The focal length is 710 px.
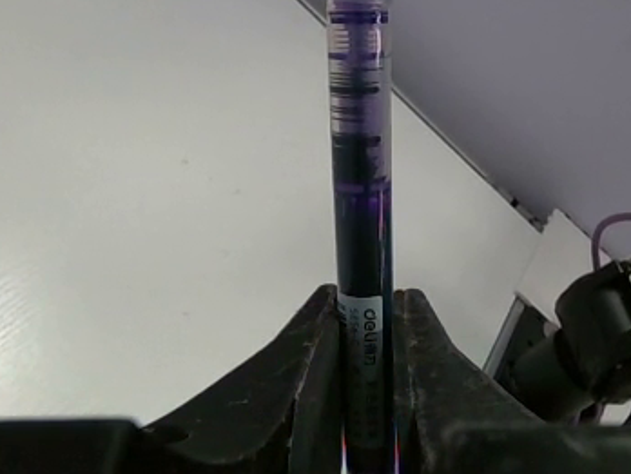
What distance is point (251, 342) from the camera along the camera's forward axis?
18.43 inches

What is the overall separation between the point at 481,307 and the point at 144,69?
0.345 m

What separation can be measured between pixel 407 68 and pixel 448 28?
69mm

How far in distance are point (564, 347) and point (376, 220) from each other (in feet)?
1.510

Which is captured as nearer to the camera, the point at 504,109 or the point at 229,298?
the point at 229,298

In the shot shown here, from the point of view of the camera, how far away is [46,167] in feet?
1.519

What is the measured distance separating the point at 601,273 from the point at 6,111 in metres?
0.415

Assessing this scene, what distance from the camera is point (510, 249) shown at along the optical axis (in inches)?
27.80

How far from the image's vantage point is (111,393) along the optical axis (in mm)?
399

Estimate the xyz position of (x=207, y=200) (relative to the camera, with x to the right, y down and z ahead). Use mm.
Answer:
(-76, -26, 522)

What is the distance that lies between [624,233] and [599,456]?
0.806 meters

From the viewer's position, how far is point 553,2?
695mm

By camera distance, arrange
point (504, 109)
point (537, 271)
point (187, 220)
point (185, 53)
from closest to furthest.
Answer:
point (187, 220) < point (185, 53) < point (537, 271) < point (504, 109)

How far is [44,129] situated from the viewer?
48.2 centimetres

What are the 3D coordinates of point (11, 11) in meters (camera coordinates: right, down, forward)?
(-0.215, -0.161, 0.527)

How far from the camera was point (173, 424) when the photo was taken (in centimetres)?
8.2

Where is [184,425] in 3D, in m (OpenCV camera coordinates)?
(-0.014, 0.021, 0.080)

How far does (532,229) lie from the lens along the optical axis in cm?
75.4

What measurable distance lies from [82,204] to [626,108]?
54.0 cm

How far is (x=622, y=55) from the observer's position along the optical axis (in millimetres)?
684

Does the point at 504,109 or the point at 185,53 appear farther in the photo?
the point at 504,109

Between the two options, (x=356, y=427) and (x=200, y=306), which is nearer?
(x=356, y=427)

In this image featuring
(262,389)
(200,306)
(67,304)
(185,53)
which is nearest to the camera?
(262,389)
